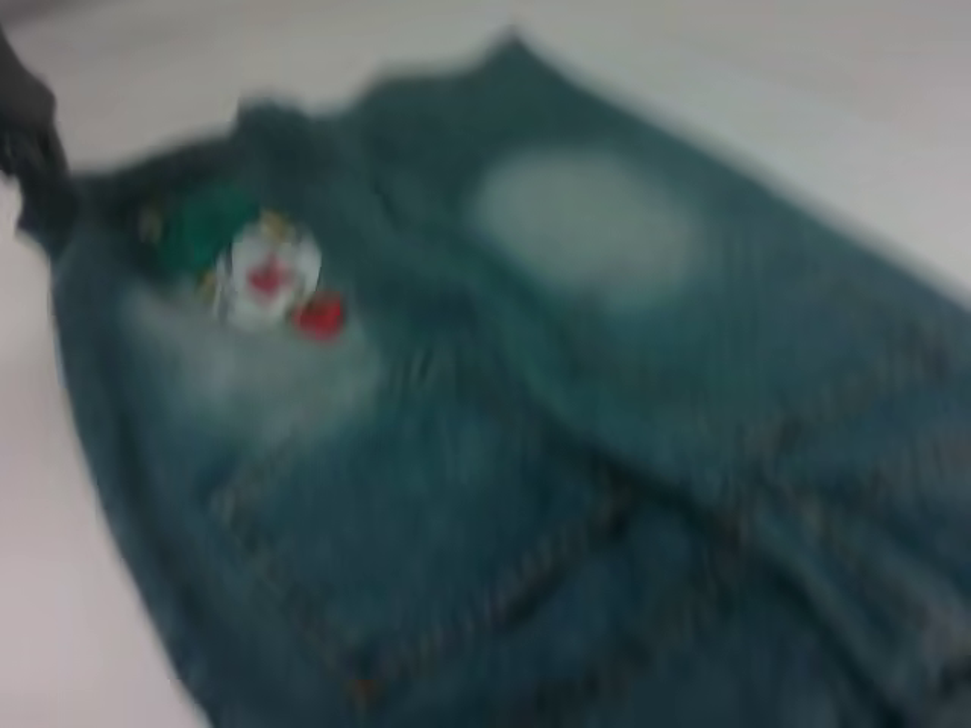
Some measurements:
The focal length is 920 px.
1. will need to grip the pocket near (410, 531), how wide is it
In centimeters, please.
11.9 cm
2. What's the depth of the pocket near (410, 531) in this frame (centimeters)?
33.4 cm
